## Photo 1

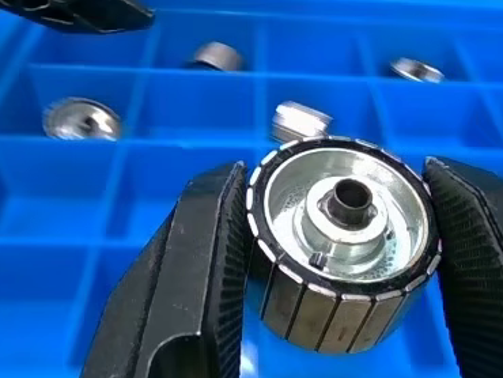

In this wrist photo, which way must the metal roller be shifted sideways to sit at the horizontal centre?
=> left
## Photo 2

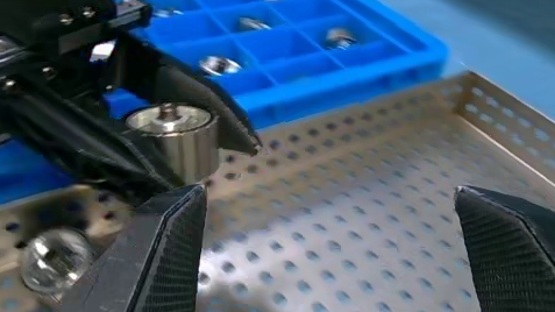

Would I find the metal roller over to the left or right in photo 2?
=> left
